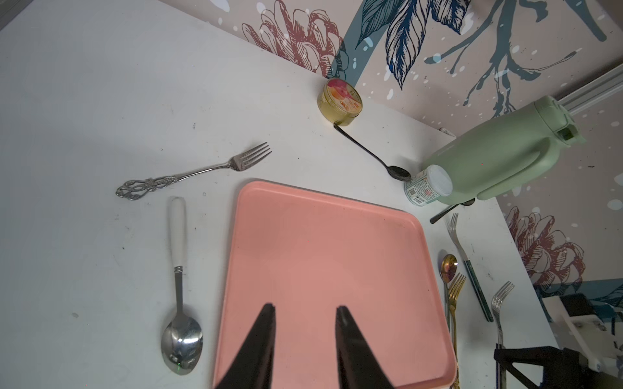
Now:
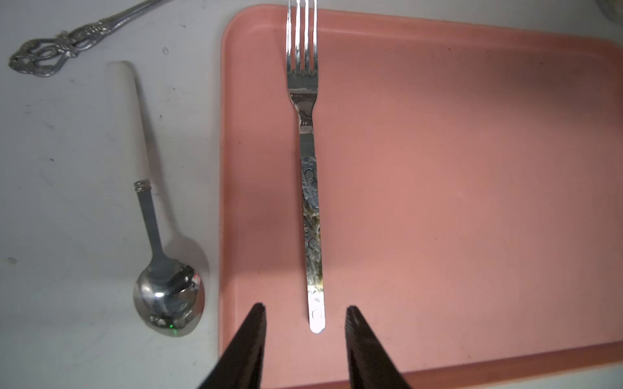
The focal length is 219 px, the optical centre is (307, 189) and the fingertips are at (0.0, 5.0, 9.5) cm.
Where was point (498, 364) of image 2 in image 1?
out of view
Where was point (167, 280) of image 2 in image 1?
[183, 330]
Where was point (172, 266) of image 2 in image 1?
[189, 321]
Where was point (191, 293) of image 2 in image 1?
[198, 344]
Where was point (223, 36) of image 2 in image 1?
[236, 190]
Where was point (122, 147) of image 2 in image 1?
[170, 245]
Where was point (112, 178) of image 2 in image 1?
[160, 263]
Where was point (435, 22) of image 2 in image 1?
[337, 196]
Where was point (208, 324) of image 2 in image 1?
[202, 368]
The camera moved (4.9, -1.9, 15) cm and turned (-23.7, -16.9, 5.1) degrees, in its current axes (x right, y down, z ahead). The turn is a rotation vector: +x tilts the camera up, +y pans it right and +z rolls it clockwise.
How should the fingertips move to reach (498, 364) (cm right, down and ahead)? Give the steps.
Same point in image 1: out of view, so can't triangulate
Estimated depth ≈ 17.7 cm
Right of the camera ≈ 15.5 cm
Down from the camera ≈ 13.3 cm
Offset = (right, down, depth) - fingertips = (15.5, 13.3, 17.7) - (0.0, 5.0, 9.5) = (15.5, 8.3, 8.2) cm
Between the fingers? no
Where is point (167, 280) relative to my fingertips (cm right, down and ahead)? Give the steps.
Same point in image 1: (183, 330)
Lens distortion: small
With the camera's turn undone = (183, 330) rotated by (23.7, 16.9, -5.1) degrees = (276, 222)
Shift in x = 276 - 167 = 109 px
Pixels from centre = 276 - 307 = -31 px
Depth = (focal length · move right - pixels from centre · move ahead) / shift = (219 · 4.9 - (-31) · 15) / 109 = (1073.1 - (-465)) / 109 = 1538.1 / 109 = 14.1 cm
Right of the camera ≈ -9.0 cm
Down from the camera ≈ 5.5 cm
Offset = (right, down, depth) - fingertips = (-9.0, 5.5, 14.1) - (0.0, 5.0, 9.5) = (-9.0, 0.5, 4.6) cm
Between the fingers? no
